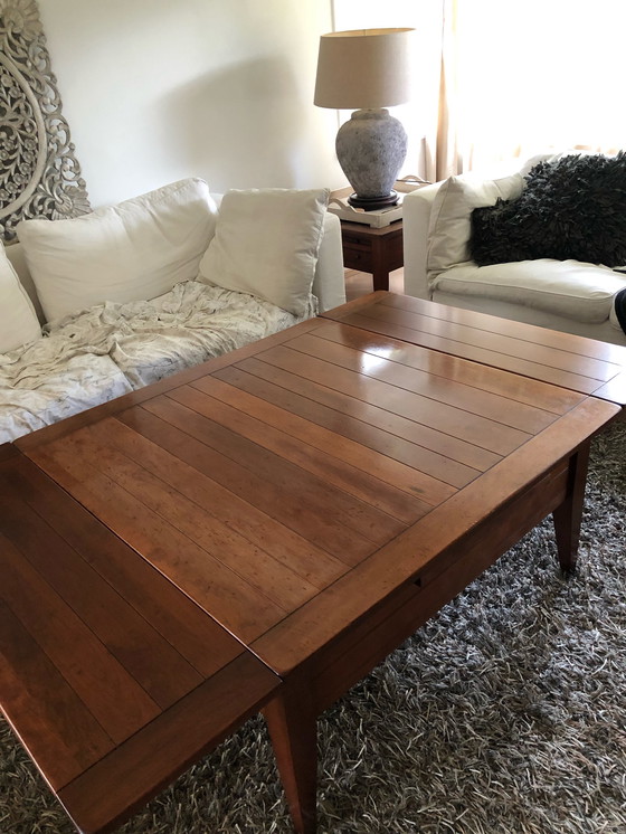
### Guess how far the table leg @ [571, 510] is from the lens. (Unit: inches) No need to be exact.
Roughly 102 inches.

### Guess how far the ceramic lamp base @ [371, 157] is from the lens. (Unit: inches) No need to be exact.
Roughly 152 inches.

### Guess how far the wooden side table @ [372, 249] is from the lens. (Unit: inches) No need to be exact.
Roughly 151 inches.

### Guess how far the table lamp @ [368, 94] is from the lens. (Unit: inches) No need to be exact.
Roughly 146 inches.

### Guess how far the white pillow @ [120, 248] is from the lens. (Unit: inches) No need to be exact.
Roughly 135 inches.

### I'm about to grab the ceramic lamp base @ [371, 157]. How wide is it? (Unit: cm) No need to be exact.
I'd put it at 27 centimeters.

